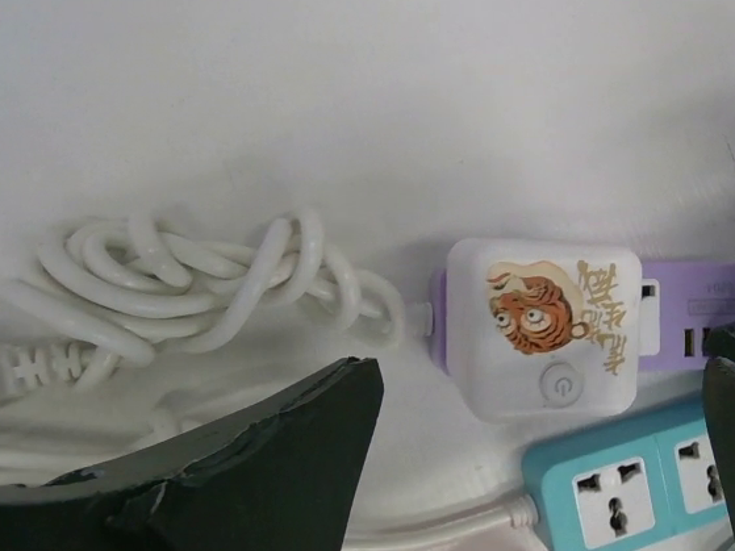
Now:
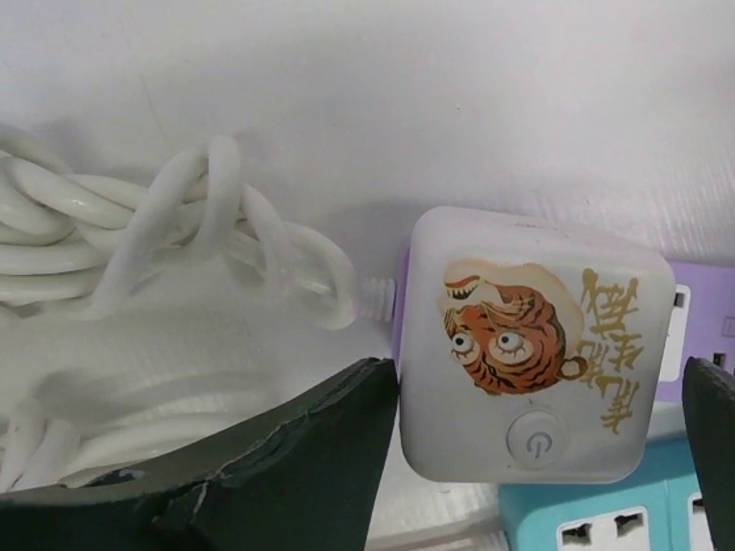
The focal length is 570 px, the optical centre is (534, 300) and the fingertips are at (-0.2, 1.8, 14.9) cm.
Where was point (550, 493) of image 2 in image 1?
[564, 452]
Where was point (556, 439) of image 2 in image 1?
[575, 382]
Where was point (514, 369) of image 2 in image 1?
[540, 335]
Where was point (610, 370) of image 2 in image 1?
[605, 329]
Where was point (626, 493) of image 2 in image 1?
[624, 446]
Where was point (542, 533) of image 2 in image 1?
[561, 484]
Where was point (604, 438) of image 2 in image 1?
[607, 379]
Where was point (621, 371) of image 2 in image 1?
[612, 329]
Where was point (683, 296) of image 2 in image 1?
[653, 287]
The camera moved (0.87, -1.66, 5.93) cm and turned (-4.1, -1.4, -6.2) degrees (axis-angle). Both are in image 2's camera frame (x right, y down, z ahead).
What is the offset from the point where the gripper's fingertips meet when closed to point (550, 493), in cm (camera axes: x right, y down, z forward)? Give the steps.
Same point in image 1: (564, 452)
Lens distortion: small
With the camera's turn undone = (564, 452) rotated by (4.1, 1.4, 6.2) degrees = (563, 412)
Shift in y = 412 − 493 = -81 px
Pixels from centre = 412 − 300 = 112 px
Depth = (focal length × move down − pixels from centre × move ahead) ÷ shift = (570 × (-1.66) − 112 × 5.93) ÷ (-81) = (-946.2 − 664.16) ÷ (-81) = -1610.36 ÷ (-81) = 19.9 cm
Right of the camera = (x − centre x) × depth ÷ focal length = (550 − 534) × 19.9 ÷ 570 = 0.6 cm
Down from the camera = (y − centre y) × depth ÷ focal length = (493 − 300) × 19.9 ÷ 570 = 6.7 cm
Offset = (right, down, depth) − fingertips = (0.6, 6.7, 19.9) − (-0.2, 1.8, 14.9) = (0.8, 4.9, 5.0) cm
Between the fingers? no
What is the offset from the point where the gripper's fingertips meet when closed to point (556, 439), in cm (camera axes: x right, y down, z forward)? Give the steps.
Same point in image 1: (575, 382)
Lens distortion: small
With the camera's turn undone = (575, 382) rotated by (4.1, 1.4, 6.2) degrees = (582, 346)
Shift in y = 346 − 439 = -93 px
Pixels from centre = 346 − 300 = 46 px
Depth = (focal length × move down − pixels from centre × move ahead) ÷ shift = (570 × (-1.66) − 46 × 5.93) ÷ (-93) = (-946.2 − 272.78) ÷ (-93) = -1218.98 ÷ (-93) = 13.1 cm
Right of the camera = (x − centre x) × depth ÷ focal length = (556 − 534) × 13.1 ÷ 570 = 0.5 cm
Down from the camera = (y − centre y) × depth ÷ focal length = (439 − 300) × 13.1 ÷ 570 = 3.2 cm
Offset = (right, down, depth) − fingertips = (0.5, 3.2, 13.1) − (-0.2, 1.8, 14.9) = (0.7, 1.4, -1.8) cm
Between the fingers? yes
